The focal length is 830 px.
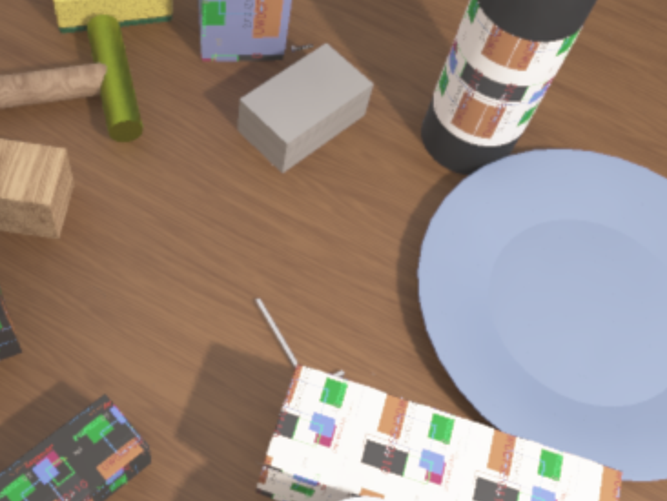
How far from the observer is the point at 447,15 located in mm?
771

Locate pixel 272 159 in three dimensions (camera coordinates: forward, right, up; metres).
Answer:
(0.657, -0.048, 0.071)

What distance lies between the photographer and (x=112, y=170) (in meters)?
0.636

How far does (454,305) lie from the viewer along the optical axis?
0.608 meters

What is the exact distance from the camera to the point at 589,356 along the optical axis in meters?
0.614

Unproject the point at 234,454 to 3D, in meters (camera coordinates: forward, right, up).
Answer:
(0.541, -0.065, -0.134)

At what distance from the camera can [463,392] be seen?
567 mm

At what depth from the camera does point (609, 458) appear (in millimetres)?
564

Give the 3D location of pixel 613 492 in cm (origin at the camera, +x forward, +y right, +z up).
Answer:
(49.5, 16.4, -14.2)

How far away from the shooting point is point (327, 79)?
2.173 feet

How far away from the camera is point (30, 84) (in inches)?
25.02

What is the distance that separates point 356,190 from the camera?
0.661 meters

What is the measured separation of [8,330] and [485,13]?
371 mm
